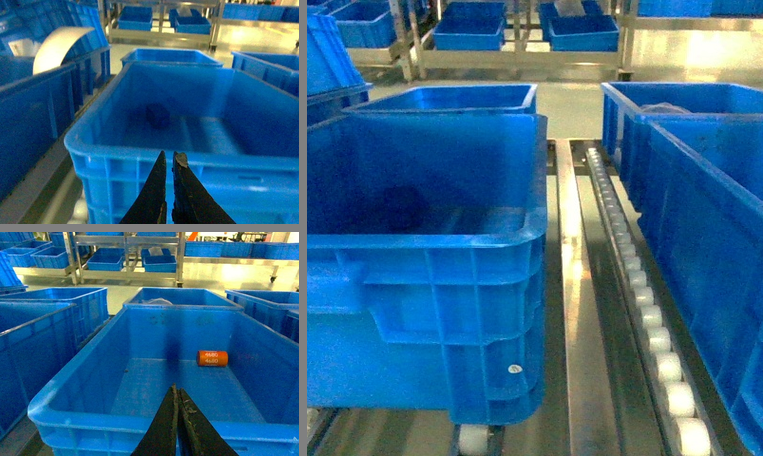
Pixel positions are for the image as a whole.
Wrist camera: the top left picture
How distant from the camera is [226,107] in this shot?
1.861 feet

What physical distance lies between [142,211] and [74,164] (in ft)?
0.40

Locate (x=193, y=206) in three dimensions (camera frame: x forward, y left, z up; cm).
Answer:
(6.4, -1.3, -3.0)

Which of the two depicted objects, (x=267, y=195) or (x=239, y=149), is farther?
(x=239, y=149)

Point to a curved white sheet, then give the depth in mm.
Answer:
(58,44), 467 mm

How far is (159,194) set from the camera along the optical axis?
6.7 cm

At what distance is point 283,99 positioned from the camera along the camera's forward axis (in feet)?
1.14

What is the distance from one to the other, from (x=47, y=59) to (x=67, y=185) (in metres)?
0.31

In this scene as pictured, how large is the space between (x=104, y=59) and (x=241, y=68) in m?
0.61

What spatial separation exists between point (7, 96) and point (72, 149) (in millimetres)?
202

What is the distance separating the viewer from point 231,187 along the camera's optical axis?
151 millimetres

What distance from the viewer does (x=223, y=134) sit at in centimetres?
50.7

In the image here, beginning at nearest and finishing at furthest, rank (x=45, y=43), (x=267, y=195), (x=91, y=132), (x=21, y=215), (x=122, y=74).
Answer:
(x=267, y=195)
(x=91, y=132)
(x=21, y=215)
(x=122, y=74)
(x=45, y=43)

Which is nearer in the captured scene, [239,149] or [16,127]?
[16,127]

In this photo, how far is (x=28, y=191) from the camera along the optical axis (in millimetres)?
289

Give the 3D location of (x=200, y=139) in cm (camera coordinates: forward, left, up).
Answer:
(48.6, -12.1, -5.8)

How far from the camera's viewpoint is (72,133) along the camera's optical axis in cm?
17.3

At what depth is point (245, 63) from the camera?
0.81 meters
